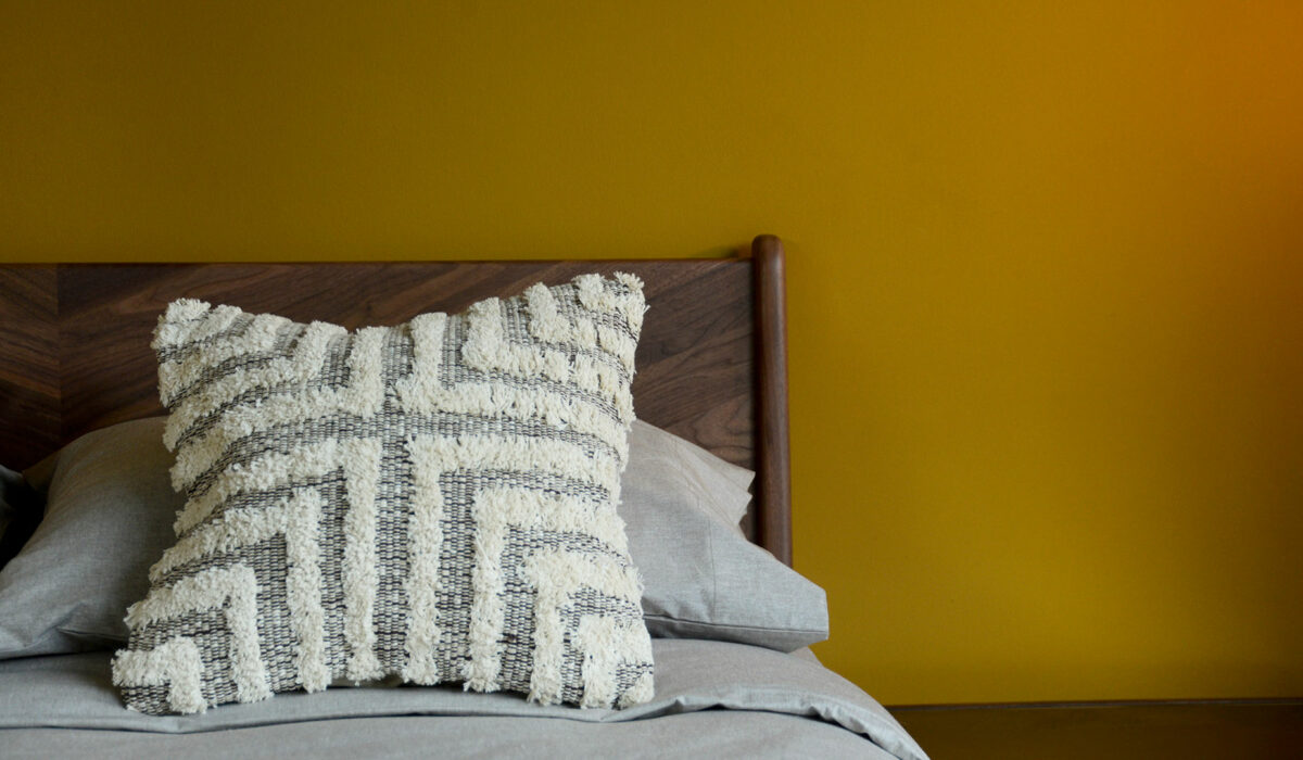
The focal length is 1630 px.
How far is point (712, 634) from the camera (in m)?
1.672
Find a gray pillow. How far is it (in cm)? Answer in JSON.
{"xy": [709, 551], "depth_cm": 169.8}
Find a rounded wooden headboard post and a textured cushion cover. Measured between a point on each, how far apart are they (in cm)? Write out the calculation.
Rounded wooden headboard post: at (771, 400), depth ≈ 207.7 cm
Textured cushion cover: at (399, 506), depth ≈ 147.8 cm
Offset across the image ≈ 39.3 cm
Depth offset = 207.7 - 147.8 = 59.9 cm
Distance = √(offset across the image² + depth offset²) = √(39.3² + 59.9²) = 71.6 cm
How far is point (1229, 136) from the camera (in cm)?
215.6
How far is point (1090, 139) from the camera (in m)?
2.156
